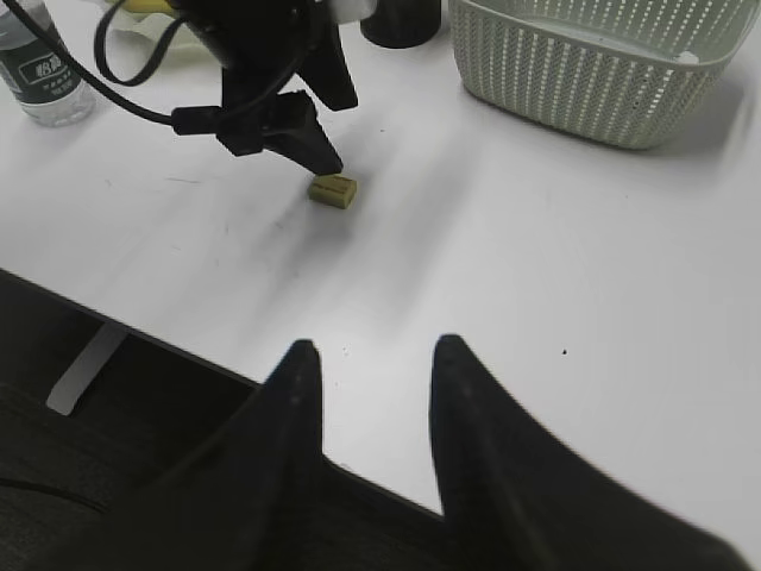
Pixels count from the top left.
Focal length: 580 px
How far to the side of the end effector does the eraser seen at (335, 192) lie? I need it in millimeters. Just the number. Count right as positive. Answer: -24
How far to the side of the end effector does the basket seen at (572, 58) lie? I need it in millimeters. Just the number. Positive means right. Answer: 135
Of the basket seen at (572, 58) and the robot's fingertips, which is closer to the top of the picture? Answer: the basket seen at (572, 58)
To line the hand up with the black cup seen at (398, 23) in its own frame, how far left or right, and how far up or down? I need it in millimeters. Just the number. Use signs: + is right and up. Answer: 27, 53
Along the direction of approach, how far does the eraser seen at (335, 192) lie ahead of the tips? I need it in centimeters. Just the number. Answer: 30.4
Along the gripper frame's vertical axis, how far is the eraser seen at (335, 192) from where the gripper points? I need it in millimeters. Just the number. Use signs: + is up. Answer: -53
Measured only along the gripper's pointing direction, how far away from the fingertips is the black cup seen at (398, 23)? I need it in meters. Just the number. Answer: 0.445
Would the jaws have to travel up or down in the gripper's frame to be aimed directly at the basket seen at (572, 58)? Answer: up
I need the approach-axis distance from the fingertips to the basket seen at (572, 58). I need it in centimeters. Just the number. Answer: 30.6
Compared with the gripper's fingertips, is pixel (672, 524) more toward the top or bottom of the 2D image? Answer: bottom
